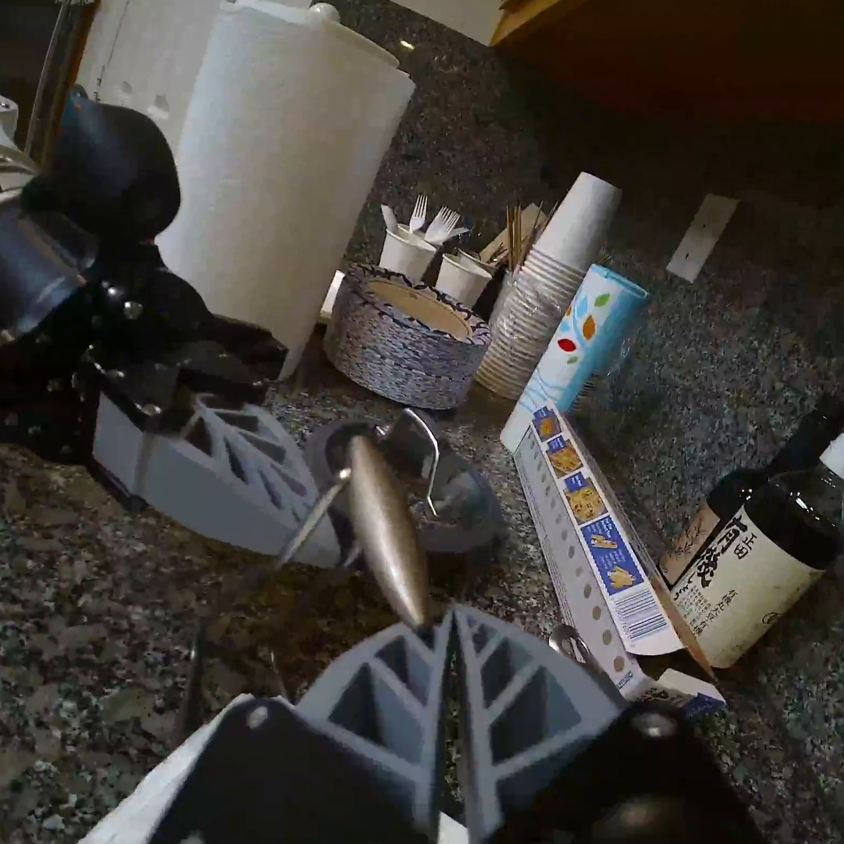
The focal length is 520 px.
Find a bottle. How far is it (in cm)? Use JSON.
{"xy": [780, 542], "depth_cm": 31.1}
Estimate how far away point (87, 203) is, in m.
0.142
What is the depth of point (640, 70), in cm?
60.3
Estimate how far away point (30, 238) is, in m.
0.152
